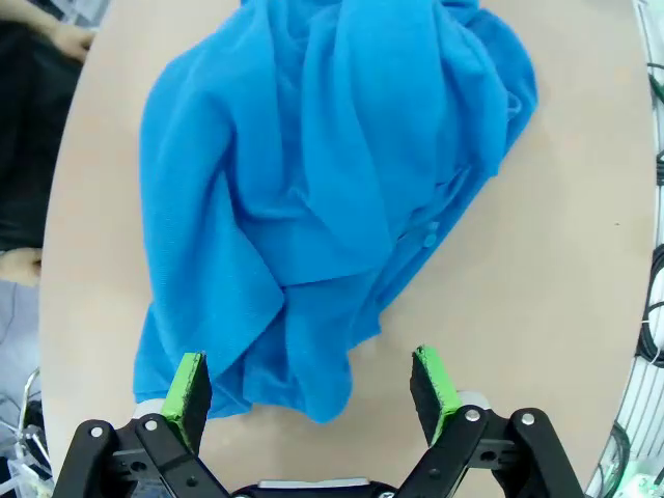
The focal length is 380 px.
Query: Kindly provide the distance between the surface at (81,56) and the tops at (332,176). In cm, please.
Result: 54.3 centimeters
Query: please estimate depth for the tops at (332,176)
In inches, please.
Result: 6.5 inches
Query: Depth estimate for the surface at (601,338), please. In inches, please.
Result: 10.3 inches
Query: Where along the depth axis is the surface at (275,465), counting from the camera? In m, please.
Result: 0.290 meters
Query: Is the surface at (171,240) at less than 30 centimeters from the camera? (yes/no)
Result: yes
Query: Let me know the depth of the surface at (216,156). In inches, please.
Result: 6.3 inches
